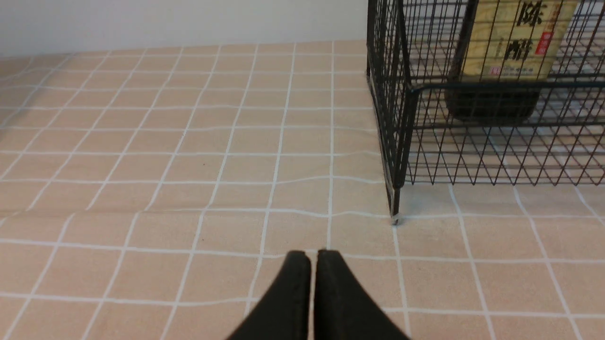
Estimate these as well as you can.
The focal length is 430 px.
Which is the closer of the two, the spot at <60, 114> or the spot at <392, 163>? The spot at <392, 163>
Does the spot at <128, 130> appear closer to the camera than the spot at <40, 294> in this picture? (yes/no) No
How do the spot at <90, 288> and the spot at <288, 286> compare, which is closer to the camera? The spot at <288, 286>
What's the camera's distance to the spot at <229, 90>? Approx. 0.518 m
